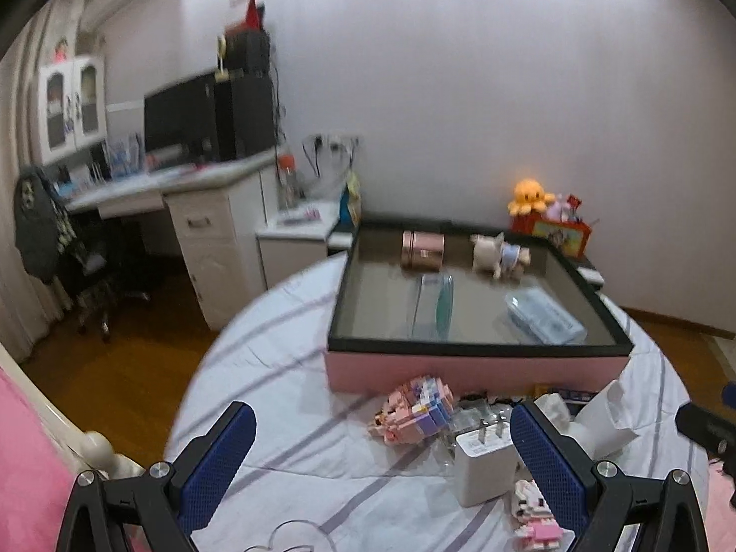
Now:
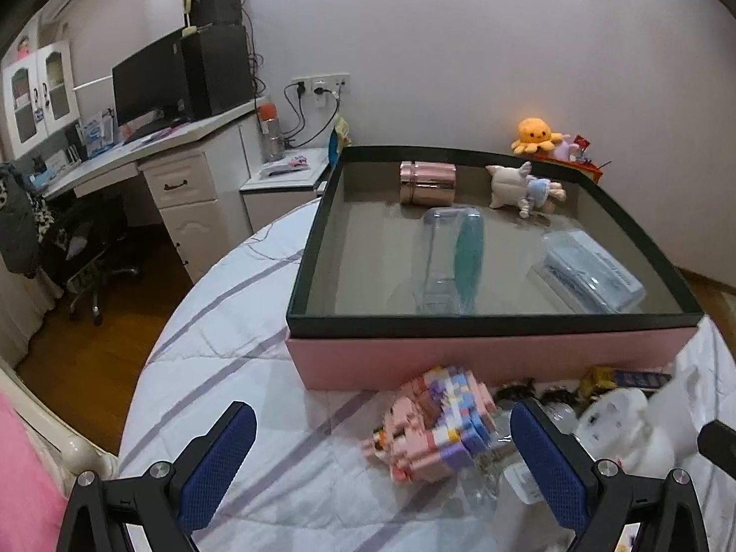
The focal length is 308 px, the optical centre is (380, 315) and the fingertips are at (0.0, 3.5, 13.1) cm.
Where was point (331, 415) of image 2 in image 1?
[347, 406]
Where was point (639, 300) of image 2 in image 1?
[580, 339]
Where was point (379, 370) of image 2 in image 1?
[381, 376]
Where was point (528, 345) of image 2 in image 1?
[485, 365]
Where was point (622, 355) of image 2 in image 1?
[559, 377]
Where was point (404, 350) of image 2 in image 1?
[398, 363]
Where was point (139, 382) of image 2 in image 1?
[193, 380]
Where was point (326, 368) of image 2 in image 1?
[346, 373]
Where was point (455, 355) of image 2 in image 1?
[432, 369]
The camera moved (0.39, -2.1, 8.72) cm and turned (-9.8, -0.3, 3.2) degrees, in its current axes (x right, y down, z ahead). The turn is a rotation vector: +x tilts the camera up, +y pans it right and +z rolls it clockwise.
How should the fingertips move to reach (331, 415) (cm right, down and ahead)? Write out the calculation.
Match in image 1: (347, 406)
Lens distortion: small
With the camera's turn undone = (347, 406) rotated by (9.8, 0.3, -3.2) degrees = (353, 353)
Shift in y = 353 - 415 = -62 px
Pixels from centre = 353 - 315 = 38 px
Depth = (focal length * move down - pixels from centre * move ahead) / shift = (308 * (-2.1) - 38 * 8.72) / (-62) = (-646.8 - 331.36) / (-62) = -978.16 / (-62) = 15.8 cm
Right of the camera ≈ -2.6 cm
Down from the camera ≈ 5.4 cm
Offset = (right, down, depth) - fingertips = (-2.6, 5.4, 15.8) - (0.0, 3.5, 13.1) = (-2.6, 1.9, 2.7) cm
Is that point where the fingertips would close? no
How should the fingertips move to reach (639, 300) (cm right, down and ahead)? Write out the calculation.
Match in image 1: (580, 339)
Lens distortion: too large to triangulate
Depth by eye ≈ 16.8 cm
Right of the camera ≈ 19.3 cm
Down from the camera ≈ -1.1 cm
Offset = (right, down, depth) - fingertips = (19.3, -1.1, 16.8) - (0.0, 3.5, 13.1) = (19.3, -4.6, 3.7) cm
Is that point where the fingertips would close? no
